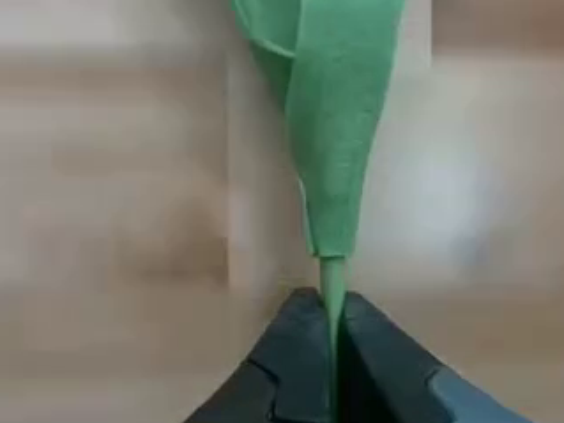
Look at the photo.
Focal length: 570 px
I'd like the distance from the camera to the spot at pixel 62,107. Measure in cm. Just the number.
10.6
So how far away from us is the spot at pixel 370,342 in this picture, in cm? Just the number.
8.2
How far from the spot at pixel 126,386 is the spot at pixel 243,142, in cm? Just the number.
5.1
does the camera sit more than 20 cm from the spot at pixel 126,386
Reply YES or NO.
NO.
i need the depth for the spot at pixel 129,351
Measure in cm. Just the number.
10.7
From this vantage point, how far off is the spot at pixel 243,142, in cm? Just the number.
11.0
Distance, the spot at pixel 89,284 to the spot at pixel 370,342, in cm? Just the number.
5.5
